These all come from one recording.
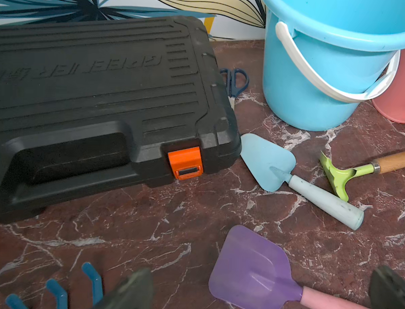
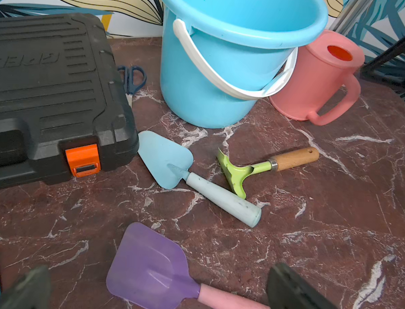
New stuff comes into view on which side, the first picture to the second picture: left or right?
Right
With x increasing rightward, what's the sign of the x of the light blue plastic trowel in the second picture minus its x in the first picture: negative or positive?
Negative
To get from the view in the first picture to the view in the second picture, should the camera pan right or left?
Right
